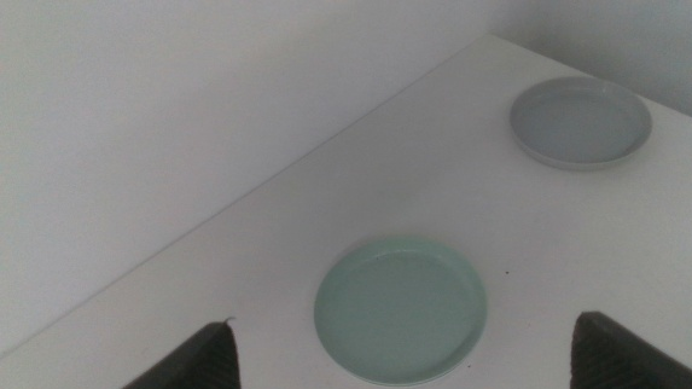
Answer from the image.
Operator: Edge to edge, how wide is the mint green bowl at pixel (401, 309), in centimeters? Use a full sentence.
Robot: To fit around the mint green bowl at pixel (401, 309), the fingers should spread 18.0 centimeters.
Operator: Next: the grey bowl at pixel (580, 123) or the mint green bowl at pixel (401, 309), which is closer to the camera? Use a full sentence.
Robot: From the camera's viewpoint, the closer of the grey bowl at pixel (580, 123) and the mint green bowl at pixel (401, 309) is the mint green bowl.
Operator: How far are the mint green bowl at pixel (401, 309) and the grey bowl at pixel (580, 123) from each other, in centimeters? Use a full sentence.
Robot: The mint green bowl at pixel (401, 309) and the grey bowl at pixel (580, 123) are 36.4 centimeters apart.
